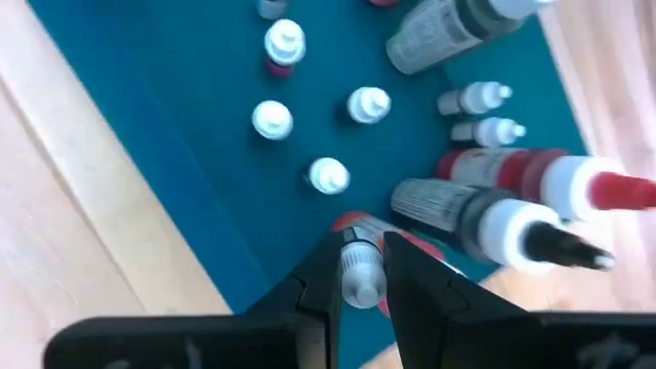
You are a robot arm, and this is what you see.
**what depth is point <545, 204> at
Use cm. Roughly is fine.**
14

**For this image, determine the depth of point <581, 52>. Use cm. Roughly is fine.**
24

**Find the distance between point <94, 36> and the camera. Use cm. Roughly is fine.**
17

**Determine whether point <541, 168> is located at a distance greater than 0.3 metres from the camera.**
No

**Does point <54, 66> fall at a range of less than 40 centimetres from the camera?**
Yes

